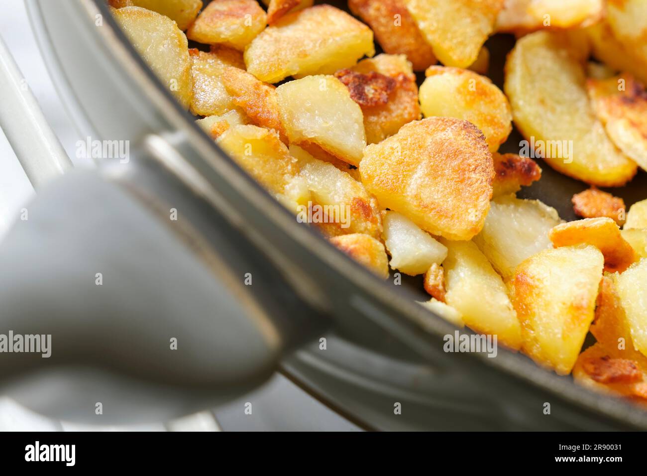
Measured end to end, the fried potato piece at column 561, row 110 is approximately 0.048 meters.
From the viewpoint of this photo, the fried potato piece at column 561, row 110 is 0.300 meters away.
